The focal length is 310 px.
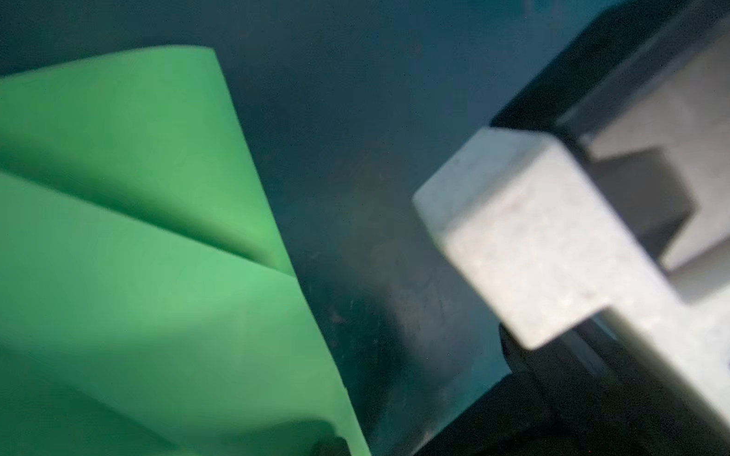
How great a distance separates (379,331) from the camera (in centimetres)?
12.1

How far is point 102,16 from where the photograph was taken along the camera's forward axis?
0.067 m

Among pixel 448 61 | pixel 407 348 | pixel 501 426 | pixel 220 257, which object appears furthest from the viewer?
pixel 448 61

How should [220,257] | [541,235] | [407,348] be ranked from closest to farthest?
[541,235] → [220,257] → [407,348]

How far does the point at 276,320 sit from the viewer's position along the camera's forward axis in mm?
81

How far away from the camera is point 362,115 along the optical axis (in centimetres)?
12.1

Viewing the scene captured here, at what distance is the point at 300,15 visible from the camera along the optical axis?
0.342 feet

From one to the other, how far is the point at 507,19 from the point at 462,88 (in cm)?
6.9

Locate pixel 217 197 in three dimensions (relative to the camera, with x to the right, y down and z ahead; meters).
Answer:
(-0.038, -0.007, 0.077)

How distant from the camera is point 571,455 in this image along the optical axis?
91 millimetres

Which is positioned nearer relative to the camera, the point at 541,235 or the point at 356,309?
the point at 541,235

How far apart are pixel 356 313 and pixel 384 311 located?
1.5 centimetres

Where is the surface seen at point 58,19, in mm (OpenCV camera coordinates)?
(-63, -40, 62)

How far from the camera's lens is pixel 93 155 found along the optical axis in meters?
0.061

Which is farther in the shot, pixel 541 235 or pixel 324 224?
pixel 324 224

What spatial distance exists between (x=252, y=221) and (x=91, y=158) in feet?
0.121

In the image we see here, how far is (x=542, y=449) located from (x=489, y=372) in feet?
0.290

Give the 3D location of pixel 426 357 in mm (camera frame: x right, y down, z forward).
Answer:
(27, 56, 141)

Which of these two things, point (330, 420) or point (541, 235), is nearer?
point (541, 235)

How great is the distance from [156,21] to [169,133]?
0.026 metres

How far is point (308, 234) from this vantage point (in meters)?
0.101

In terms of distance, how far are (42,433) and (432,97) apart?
166mm

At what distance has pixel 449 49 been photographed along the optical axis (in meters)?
0.163
